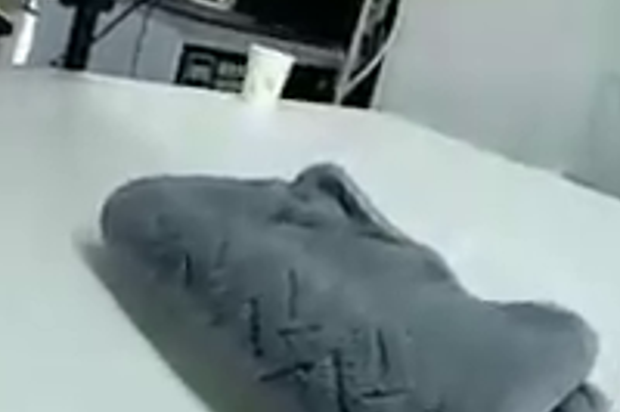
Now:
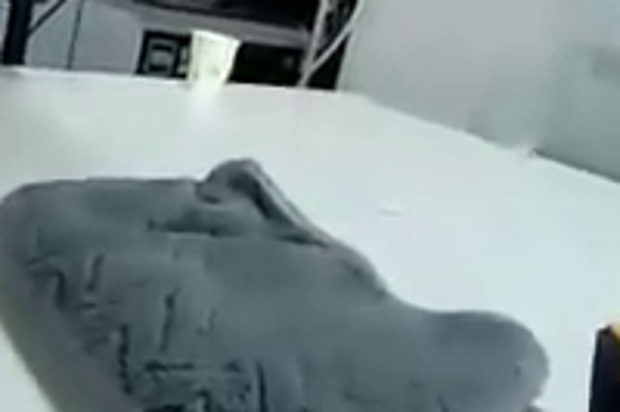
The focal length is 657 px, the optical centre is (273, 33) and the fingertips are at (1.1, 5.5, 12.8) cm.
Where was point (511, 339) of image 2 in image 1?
[571, 325]
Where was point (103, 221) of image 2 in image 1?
[215, 212]
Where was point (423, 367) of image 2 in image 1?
[503, 340]
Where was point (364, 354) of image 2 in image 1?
[455, 328]
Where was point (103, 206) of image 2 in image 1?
[211, 199]
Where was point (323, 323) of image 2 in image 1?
[417, 303]
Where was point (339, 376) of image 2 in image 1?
[439, 342]
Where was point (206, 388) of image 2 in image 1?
[334, 347]
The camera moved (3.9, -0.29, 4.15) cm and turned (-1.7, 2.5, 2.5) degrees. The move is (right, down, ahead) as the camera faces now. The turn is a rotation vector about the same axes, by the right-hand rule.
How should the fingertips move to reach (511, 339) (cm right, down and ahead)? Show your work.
Same point in image 1: (571, 325)
Lens distortion: too large to triangulate
Depth ≈ 25.5 cm
Right of the camera ≈ 10.6 cm
Down from the camera ≈ 13.6 cm
From the fingertips = (right, down, depth) − fingertips = (10.6, 13.6, 25.5) − (1.1, 5.5, 12.8) = (9.5, 8.1, 12.7) cm
Between the fingers? no
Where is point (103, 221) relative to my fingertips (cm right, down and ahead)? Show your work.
Same point in image 1: (215, 212)
Lens distortion: too large to triangulate
Depth ≈ 28.8 cm
Right of the camera ≈ -7.9 cm
Down from the camera ≈ 8.7 cm
From the fingertips = (right, down, depth) − fingertips = (-7.9, 8.7, 28.8) − (1.1, 5.5, 12.8) = (-9.0, 3.2, 16.0) cm
Between the fingers? no
